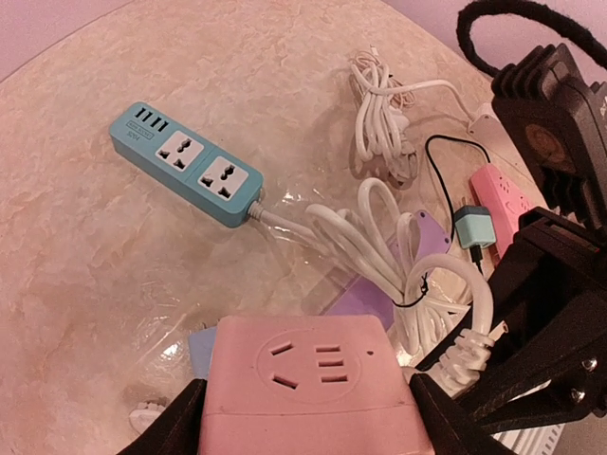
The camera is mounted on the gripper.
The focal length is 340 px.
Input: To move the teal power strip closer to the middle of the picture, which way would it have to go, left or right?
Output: right
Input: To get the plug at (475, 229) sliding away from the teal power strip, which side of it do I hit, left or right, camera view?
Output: left
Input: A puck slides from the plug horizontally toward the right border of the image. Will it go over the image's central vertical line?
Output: no
